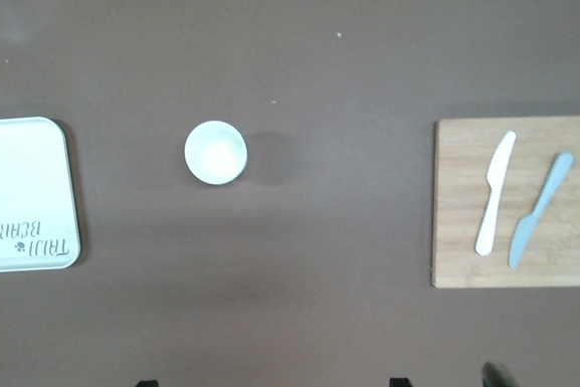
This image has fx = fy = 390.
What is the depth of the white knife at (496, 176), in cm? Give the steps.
True size ≈ 16.7 cm
Edge pixels: (480, 254), (505, 134)
Size in pixels = sqrt((505 - 480)^2 + (254 - 134)^2) = 123 px
Distance from the camera = focal length * true size / size in pixels = 390 * 16.7 / 123 = 53.0 cm
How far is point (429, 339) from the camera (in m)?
0.586
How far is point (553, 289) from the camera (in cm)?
57.0
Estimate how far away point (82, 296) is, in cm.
59.4
